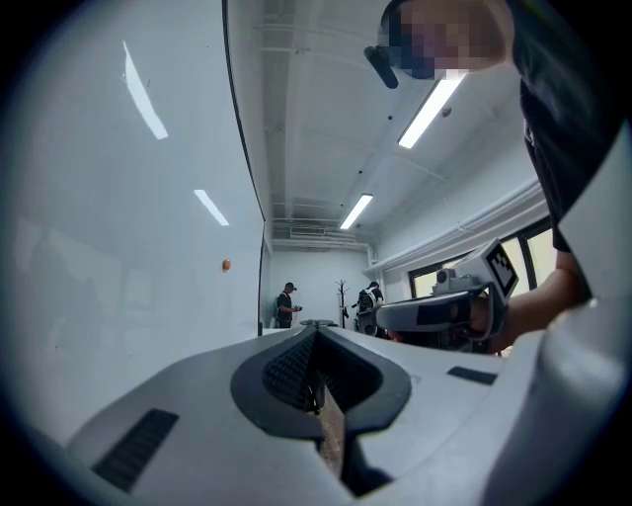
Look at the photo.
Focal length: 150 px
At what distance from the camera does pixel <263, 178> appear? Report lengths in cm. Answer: 222.8 cm.
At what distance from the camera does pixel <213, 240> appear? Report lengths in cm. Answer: 29.1 cm.
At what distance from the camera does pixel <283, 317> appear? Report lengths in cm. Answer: 334.0 cm.
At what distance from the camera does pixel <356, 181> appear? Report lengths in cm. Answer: 277.9 cm.
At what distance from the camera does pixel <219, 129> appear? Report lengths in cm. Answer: 23.4 cm.
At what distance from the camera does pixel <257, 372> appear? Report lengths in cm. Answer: 5.4 cm.
